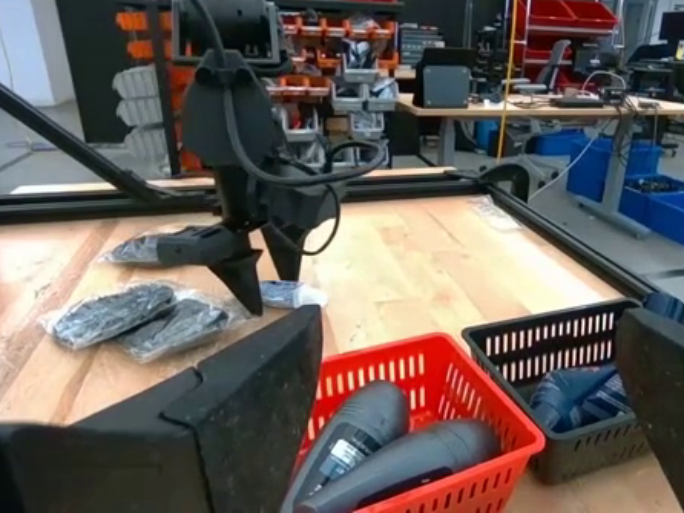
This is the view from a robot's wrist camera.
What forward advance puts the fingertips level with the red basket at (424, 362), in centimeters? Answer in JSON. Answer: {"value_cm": 18.0}
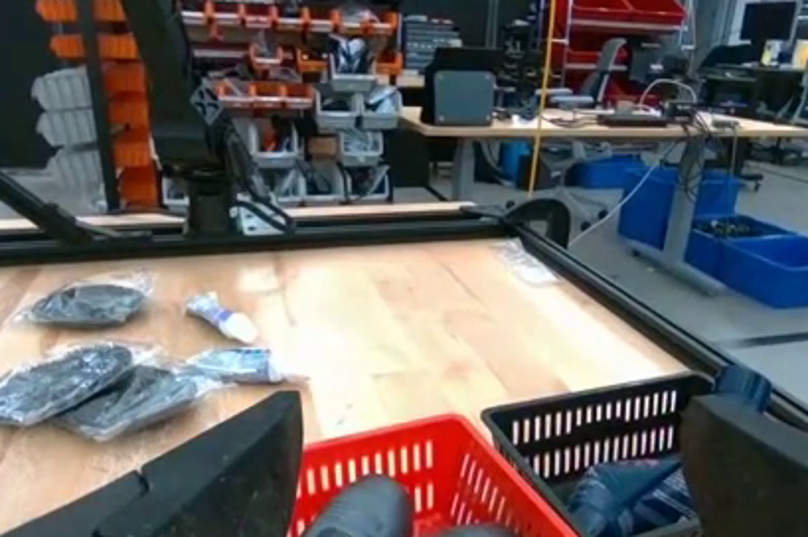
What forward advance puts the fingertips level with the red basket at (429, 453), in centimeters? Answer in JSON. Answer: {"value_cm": 18.3}
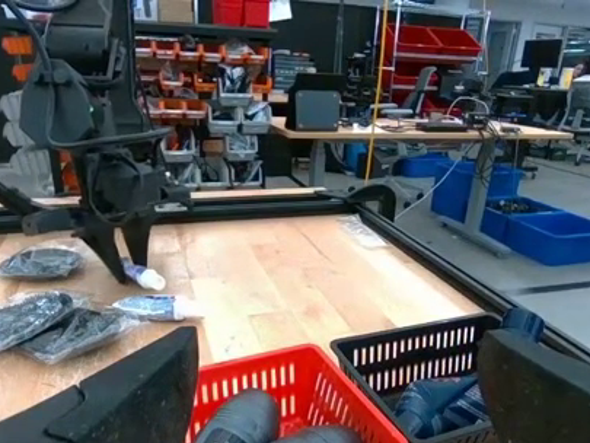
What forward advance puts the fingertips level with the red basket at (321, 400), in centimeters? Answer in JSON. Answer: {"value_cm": 16.9}
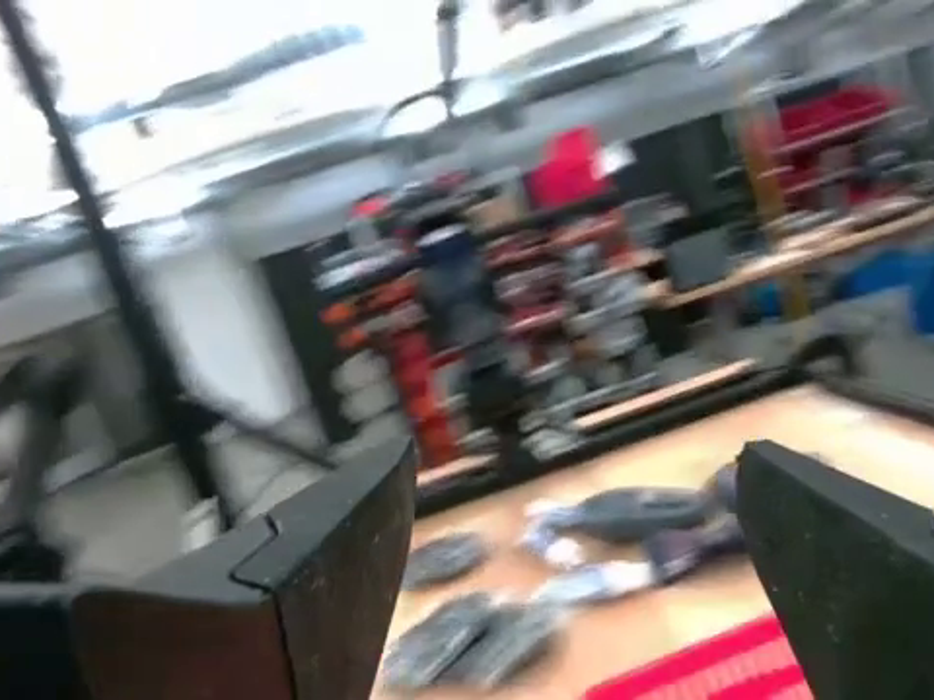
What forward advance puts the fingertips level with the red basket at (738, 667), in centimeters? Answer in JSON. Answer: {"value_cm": 13.2}
